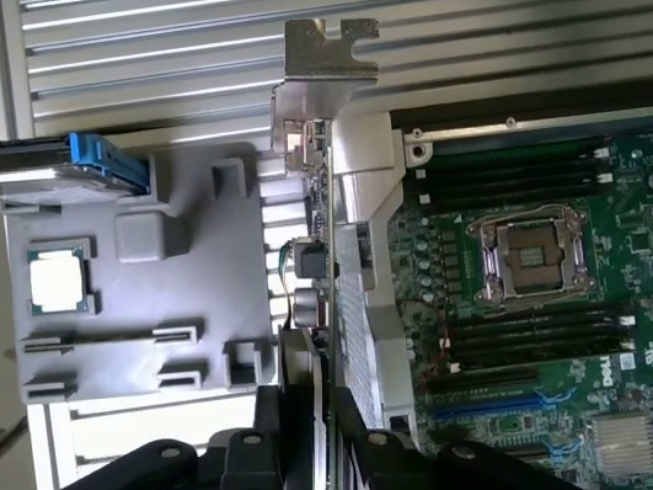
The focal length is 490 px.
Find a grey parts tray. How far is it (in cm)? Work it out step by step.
Position in the image: (171, 314)
Edges: (13, 286), (264, 264)
Size in pixels = sqrt((264 - 13)^2 + (286 - 264)^2) = 252 px
Physical size ≈ 21.6 cm
Distance = focal length * physical size / size in pixels = 490 * 21.6 / 252 = 42.0 cm
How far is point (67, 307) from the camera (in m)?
0.399
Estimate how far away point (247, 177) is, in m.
0.419
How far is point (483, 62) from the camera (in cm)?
42.8
